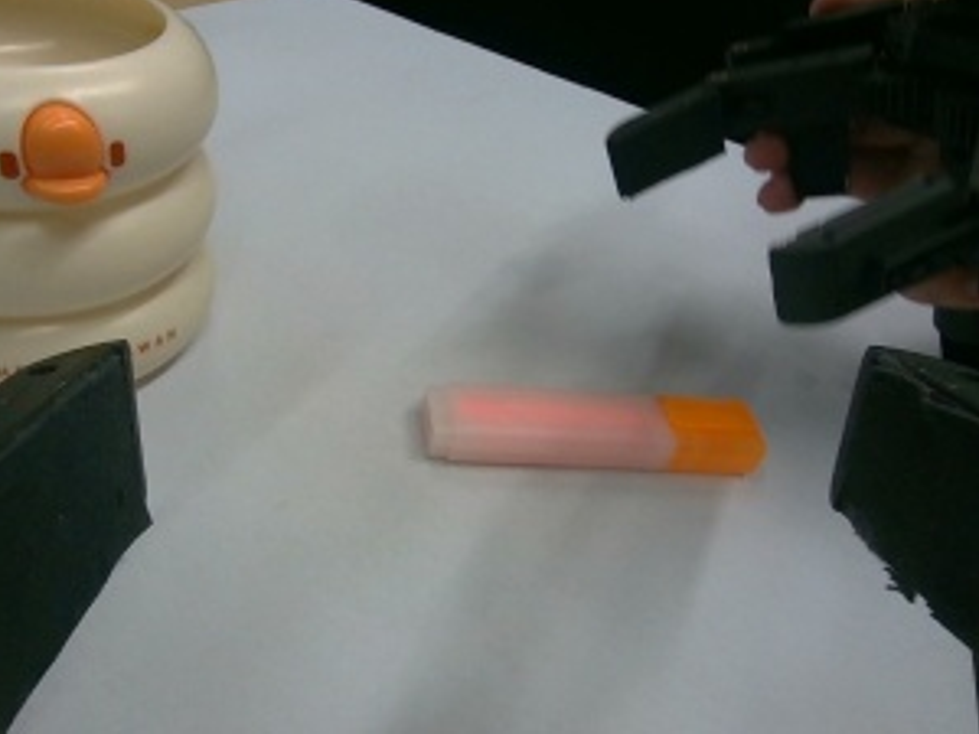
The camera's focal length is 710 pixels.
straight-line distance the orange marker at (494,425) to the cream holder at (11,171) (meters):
0.145
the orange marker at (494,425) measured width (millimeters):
24
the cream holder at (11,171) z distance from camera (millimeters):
153
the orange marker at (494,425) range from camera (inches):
8.7
